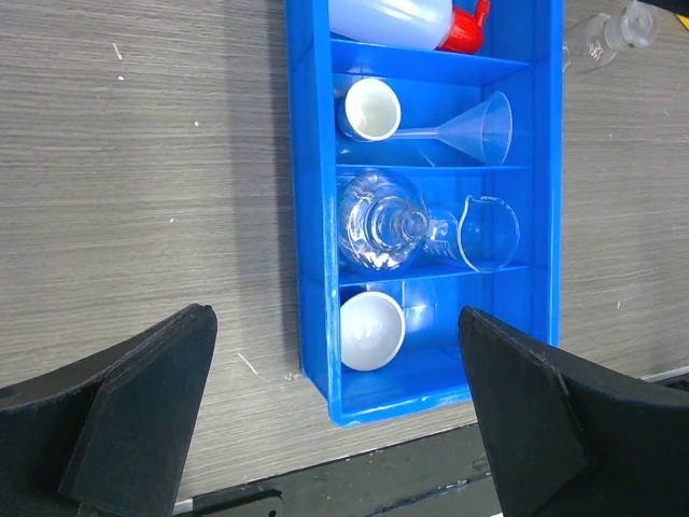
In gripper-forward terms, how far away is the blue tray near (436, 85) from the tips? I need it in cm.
27.7
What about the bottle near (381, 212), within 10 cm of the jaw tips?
no
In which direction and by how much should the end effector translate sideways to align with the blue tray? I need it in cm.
right by 8.7
